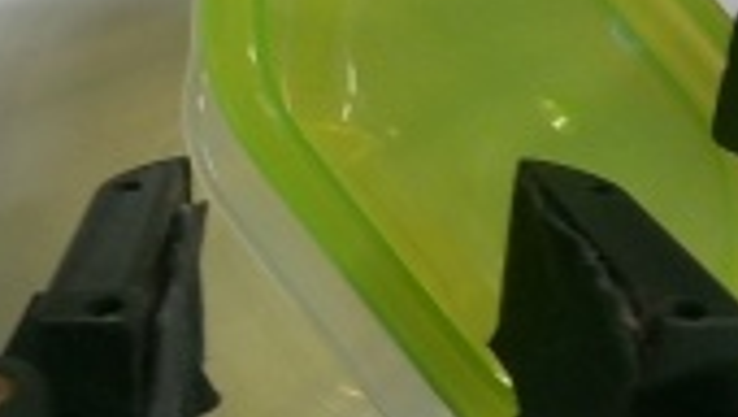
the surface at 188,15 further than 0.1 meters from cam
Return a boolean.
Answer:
true
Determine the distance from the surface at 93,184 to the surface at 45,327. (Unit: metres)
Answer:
0.086
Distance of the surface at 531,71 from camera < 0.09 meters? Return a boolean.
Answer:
false
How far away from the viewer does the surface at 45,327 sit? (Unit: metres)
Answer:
0.071
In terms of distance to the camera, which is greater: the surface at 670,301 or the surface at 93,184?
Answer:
surface at 93,184
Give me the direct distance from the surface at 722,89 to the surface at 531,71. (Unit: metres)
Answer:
0.029
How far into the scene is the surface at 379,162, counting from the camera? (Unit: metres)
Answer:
0.128
